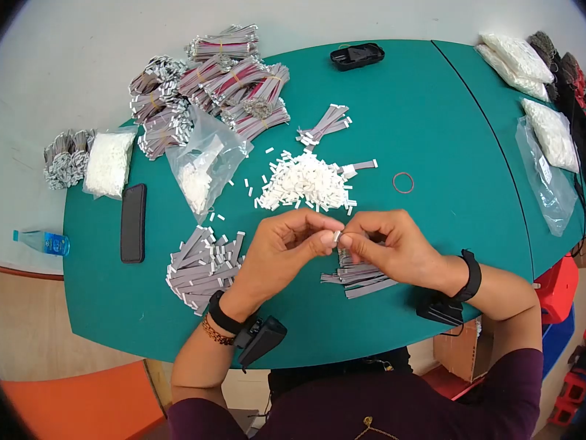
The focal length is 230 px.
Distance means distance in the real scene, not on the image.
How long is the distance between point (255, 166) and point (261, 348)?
267 millimetres

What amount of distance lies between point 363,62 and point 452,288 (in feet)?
1.362

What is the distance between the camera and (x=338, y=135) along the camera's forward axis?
1.105 ft

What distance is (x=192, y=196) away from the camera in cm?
34.7

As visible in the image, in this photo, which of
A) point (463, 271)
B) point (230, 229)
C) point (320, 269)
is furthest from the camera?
point (230, 229)

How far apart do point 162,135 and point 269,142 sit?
0.709 feet

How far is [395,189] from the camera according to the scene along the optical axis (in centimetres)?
30.8

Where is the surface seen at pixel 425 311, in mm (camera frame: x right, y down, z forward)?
(160, 114, 224)

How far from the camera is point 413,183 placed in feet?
0.999

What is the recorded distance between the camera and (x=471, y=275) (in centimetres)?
19.1

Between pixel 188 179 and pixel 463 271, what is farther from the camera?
pixel 188 179

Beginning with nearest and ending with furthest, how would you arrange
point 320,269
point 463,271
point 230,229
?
1. point 463,271
2. point 320,269
3. point 230,229

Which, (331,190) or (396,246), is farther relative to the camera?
(331,190)

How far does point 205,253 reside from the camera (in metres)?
0.316

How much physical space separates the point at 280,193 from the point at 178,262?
7.58 inches

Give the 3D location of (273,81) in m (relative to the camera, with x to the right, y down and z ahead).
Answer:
(-0.033, -0.222, 0.311)

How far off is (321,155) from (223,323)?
0.273m

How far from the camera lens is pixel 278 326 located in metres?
0.234

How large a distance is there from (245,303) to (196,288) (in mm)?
130

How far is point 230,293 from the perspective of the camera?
0.231m

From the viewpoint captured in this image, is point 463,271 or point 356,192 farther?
point 356,192

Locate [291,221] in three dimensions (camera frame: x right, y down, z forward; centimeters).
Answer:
(-0.2, 0.2, 23.1)

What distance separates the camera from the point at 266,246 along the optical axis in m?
0.221
